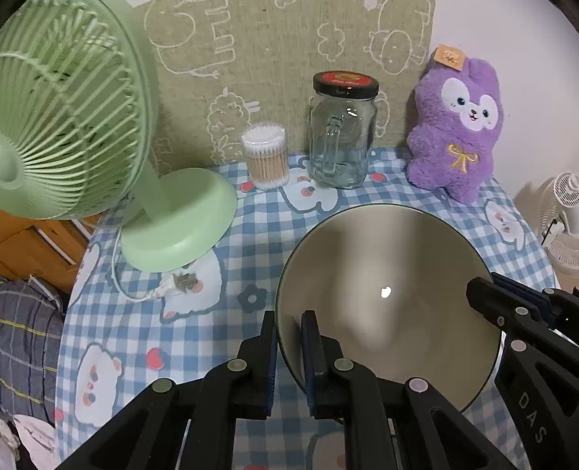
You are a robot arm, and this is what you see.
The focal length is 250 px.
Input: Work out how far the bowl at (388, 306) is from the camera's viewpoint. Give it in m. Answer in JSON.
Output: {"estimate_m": 0.151}
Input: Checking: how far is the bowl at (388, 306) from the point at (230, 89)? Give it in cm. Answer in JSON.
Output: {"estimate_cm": 30.5}
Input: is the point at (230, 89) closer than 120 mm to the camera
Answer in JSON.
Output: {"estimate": false}
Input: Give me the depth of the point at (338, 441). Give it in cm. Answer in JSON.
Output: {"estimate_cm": 13.8}
